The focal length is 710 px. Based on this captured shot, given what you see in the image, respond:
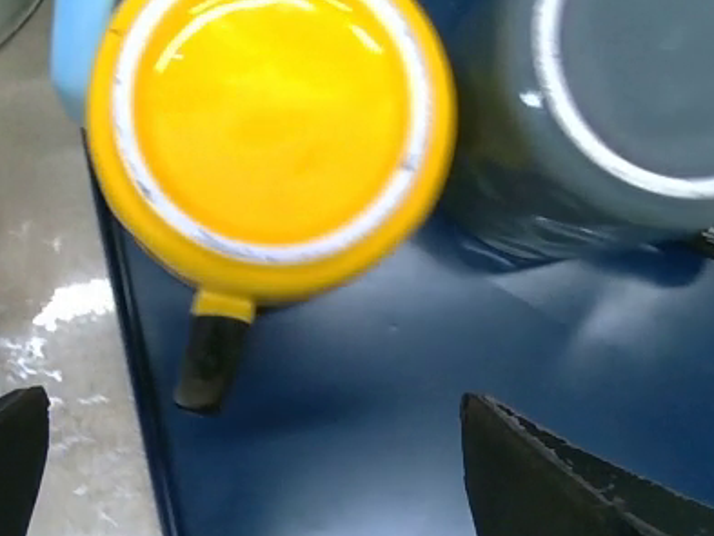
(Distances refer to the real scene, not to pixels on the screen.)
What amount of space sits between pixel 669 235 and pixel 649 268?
80mm

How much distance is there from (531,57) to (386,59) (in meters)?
0.032

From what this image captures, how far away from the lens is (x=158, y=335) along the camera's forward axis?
0.748 feet

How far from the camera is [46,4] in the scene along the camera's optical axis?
0.229 metres

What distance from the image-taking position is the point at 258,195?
0.151m

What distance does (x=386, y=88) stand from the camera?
15.6cm

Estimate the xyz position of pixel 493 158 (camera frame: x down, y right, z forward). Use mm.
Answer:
(-27, 34, 183)

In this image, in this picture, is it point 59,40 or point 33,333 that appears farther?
point 33,333

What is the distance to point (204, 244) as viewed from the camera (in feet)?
0.488

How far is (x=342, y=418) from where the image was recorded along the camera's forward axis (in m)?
0.235

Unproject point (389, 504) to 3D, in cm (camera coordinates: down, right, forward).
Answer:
(7.9, 1.1, 23.5)

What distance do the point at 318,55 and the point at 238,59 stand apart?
0.017 metres

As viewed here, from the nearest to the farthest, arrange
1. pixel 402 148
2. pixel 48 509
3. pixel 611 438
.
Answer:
pixel 402 148, pixel 48 509, pixel 611 438

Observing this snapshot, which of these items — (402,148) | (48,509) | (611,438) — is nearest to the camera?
(402,148)

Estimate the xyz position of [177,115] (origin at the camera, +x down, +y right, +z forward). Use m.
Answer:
(-0.033, -0.039, 0.150)

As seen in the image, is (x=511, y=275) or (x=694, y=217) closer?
(x=694, y=217)

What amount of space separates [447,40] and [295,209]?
0.402 feet

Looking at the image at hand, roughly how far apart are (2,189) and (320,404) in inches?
5.01

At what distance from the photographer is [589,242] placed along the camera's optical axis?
195mm

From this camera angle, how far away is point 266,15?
15.3 centimetres

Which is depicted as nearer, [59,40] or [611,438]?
[59,40]

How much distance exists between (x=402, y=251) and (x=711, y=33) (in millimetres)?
110

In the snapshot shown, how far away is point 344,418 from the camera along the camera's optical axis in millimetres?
235
